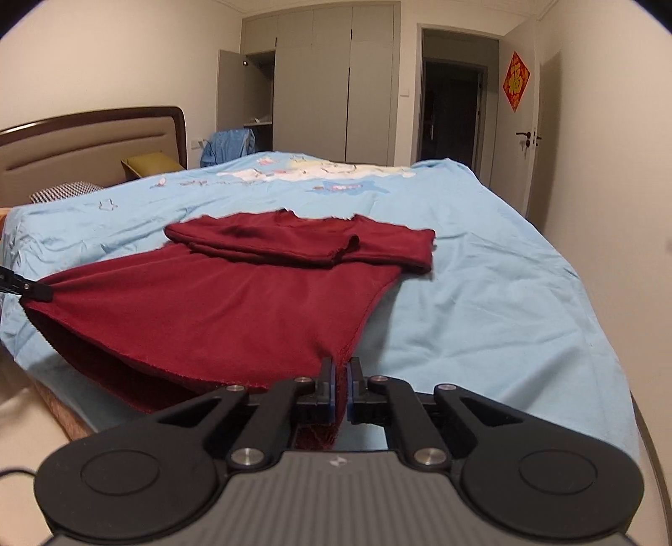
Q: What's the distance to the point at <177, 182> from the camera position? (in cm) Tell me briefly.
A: Depth: 125 centimeters.
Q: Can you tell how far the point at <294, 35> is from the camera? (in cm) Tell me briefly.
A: Its depth is about 265 centimeters.
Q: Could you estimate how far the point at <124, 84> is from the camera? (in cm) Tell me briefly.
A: Close to 168 centimeters.
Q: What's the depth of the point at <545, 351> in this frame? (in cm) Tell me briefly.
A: That's 25 centimeters.
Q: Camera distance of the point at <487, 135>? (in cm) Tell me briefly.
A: 364 centimeters or so.
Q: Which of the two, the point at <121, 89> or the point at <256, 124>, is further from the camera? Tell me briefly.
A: That would be the point at <256, 124>.
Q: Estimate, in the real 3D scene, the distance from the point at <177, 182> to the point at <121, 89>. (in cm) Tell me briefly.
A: They're about 159 centimeters apart.
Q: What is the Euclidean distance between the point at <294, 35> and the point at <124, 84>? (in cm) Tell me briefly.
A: roughly 200 centimeters
